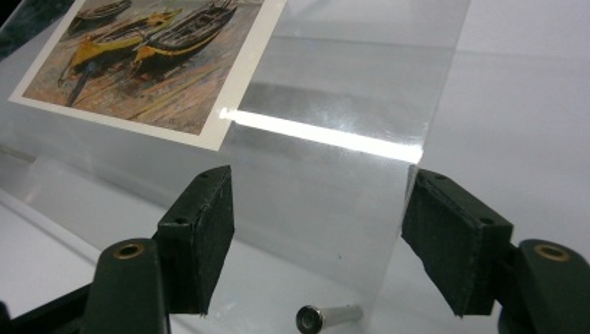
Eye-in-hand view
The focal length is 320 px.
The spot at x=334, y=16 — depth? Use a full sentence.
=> The camera sees the spot at x=334, y=16 at a depth of 292 millimeters.
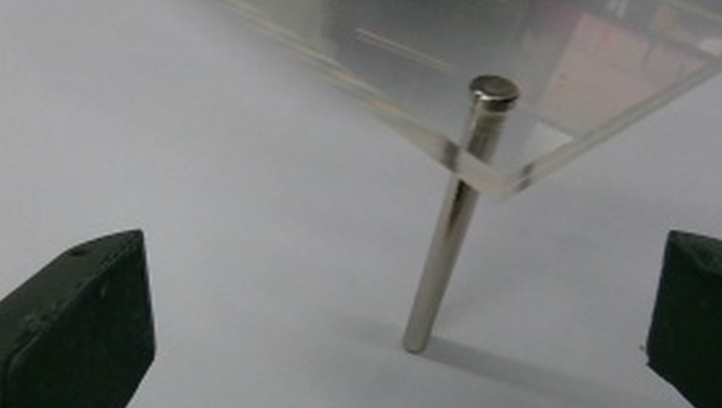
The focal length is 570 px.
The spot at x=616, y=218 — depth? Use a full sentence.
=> The camera sees the spot at x=616, y=218 at a depth of 155 millimeters.
